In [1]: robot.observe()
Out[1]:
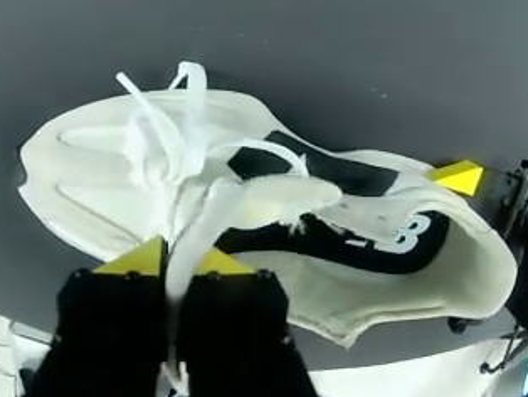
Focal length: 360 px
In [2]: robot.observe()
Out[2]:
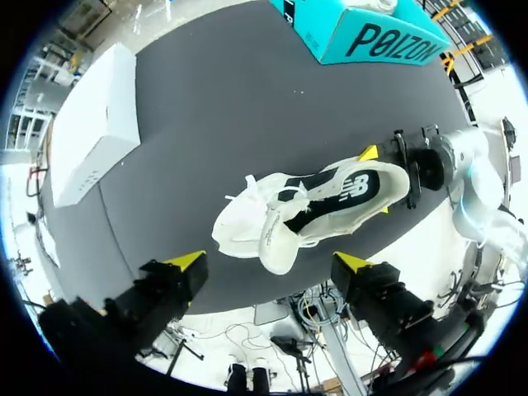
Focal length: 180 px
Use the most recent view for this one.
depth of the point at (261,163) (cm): 28.2
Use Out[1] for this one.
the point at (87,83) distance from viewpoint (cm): 19.5
